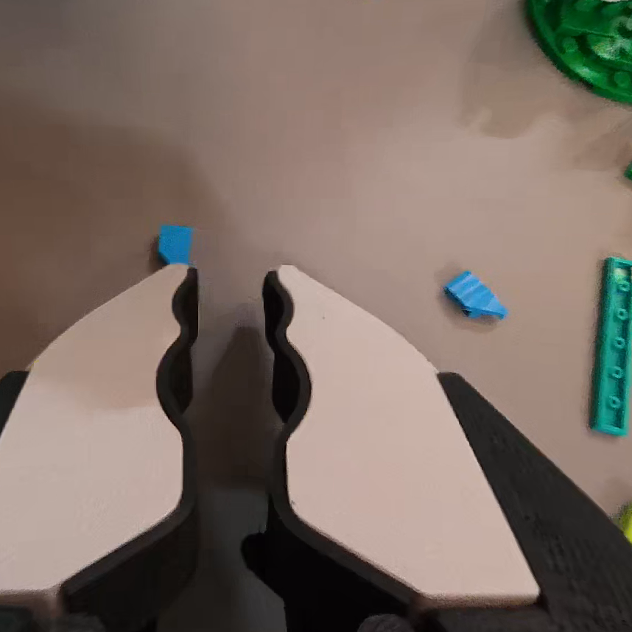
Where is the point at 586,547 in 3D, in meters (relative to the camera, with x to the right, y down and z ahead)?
(0.030, 0.027, 0.074)

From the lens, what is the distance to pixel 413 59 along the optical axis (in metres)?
0.183

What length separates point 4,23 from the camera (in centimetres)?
16.0

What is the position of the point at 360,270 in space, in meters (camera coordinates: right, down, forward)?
(0.010, -0.012, 0.163)

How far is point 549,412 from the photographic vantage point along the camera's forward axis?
0.163m

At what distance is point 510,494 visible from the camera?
3.11 inches

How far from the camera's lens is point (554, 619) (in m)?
0.066

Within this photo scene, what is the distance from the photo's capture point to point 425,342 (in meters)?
0.162

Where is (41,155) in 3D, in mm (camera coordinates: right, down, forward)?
(-76, -44, 153)

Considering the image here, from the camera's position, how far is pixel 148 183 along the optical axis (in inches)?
6.20

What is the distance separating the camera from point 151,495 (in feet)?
0.237

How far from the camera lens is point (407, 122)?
0.177 meters
